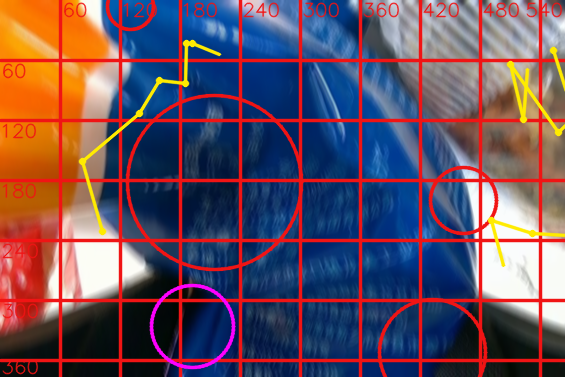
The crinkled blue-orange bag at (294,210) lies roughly 64 millimetres from the fingertips.
